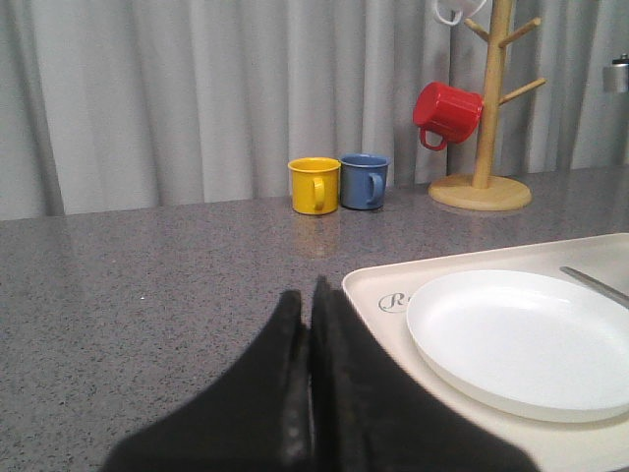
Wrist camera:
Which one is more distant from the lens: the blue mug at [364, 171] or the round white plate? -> The blue mug
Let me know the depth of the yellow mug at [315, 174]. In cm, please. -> 66.5 centimetres
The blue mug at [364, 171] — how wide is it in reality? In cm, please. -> 6.7 centimetres
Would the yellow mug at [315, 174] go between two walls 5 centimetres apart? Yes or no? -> No
